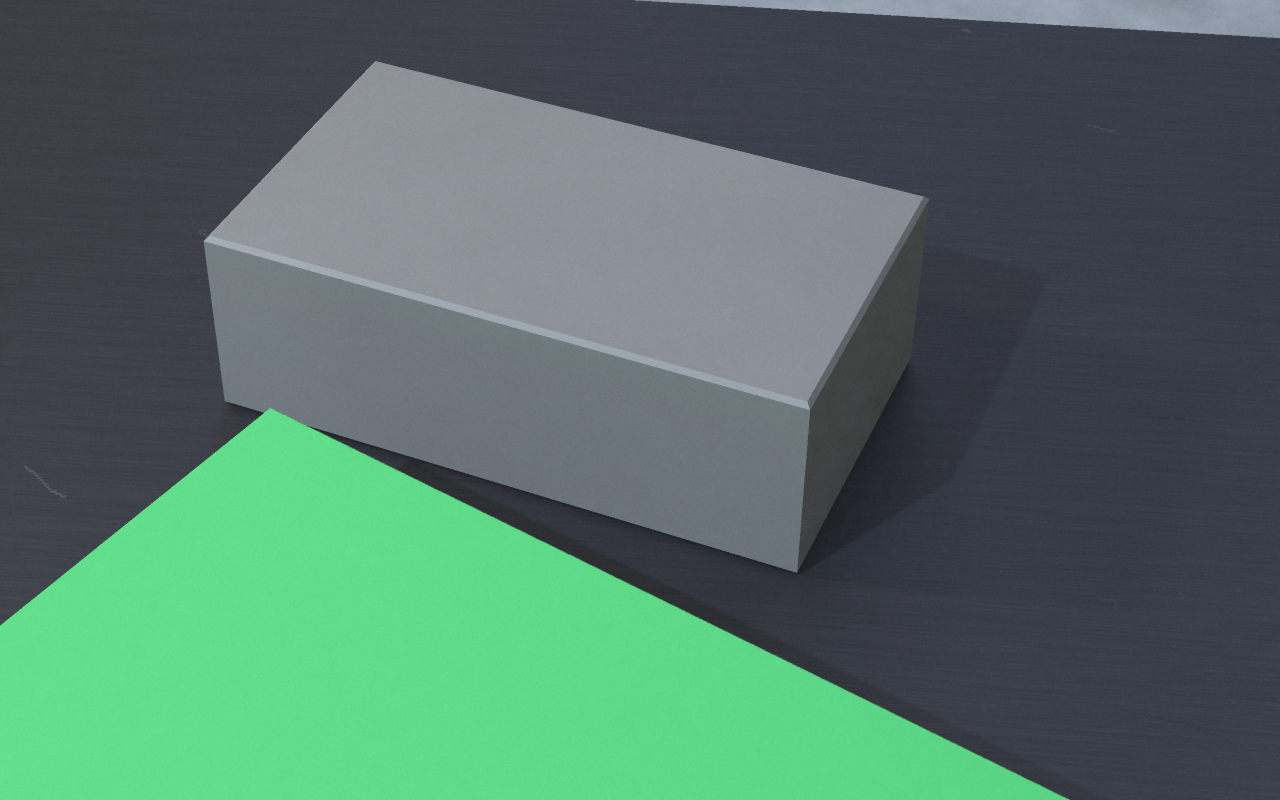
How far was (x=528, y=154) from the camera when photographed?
0.400 meters

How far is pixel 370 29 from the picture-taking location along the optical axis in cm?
49.8

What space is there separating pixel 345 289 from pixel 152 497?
0.049 m

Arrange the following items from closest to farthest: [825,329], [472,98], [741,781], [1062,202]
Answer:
[741,781]
[825,329]
[472,98]
[1062,202]

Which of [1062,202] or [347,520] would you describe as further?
[1062,202]

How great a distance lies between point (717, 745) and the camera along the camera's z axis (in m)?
0.310

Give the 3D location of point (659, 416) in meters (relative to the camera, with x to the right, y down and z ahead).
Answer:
(0.003, 0.003, 0.365)

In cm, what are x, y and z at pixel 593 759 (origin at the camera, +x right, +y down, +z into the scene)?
(-0.6, 4.7, 30.8)

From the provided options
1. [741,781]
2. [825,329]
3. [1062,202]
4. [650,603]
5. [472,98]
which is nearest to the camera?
[741,781]

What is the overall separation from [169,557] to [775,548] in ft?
0.316

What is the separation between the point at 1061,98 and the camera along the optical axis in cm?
48.2

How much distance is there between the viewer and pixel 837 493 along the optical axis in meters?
0.387

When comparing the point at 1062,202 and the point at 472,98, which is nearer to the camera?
the point at 472,98

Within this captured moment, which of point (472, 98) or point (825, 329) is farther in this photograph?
point (472, 98)

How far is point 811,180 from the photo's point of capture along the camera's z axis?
0.396 metres

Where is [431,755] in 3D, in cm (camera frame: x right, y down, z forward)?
(-2.7, 4.7, 30.8)

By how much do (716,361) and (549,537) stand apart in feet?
0.145

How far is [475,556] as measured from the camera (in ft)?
1.105

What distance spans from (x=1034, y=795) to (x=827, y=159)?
188mm

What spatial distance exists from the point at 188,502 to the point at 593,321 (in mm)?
69

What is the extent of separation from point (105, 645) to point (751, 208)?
5.17 inches

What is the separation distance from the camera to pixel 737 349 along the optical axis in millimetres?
361

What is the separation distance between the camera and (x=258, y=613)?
1.074 ft
